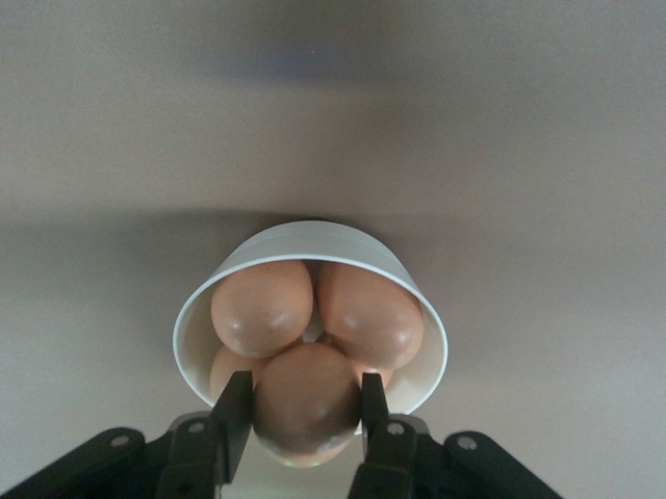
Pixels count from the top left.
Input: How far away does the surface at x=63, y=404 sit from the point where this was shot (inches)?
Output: 10.5 inches
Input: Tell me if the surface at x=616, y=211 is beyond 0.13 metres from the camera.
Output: Yes
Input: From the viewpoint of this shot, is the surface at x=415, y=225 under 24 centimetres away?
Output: Yes
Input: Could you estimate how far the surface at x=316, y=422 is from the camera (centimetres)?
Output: 13.8 centimetres
